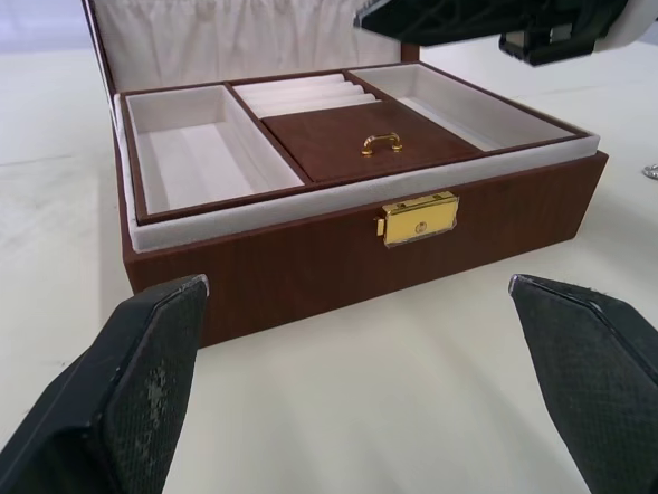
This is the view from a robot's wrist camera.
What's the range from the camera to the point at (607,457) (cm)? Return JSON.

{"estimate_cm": 7.0}

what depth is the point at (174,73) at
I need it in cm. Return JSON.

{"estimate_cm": 29.0}

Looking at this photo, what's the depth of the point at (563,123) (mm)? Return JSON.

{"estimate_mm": 229}

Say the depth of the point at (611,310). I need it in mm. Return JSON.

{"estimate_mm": 72}

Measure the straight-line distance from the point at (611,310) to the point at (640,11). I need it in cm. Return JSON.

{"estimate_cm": 16.4}

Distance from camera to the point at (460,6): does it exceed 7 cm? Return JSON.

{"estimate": true}

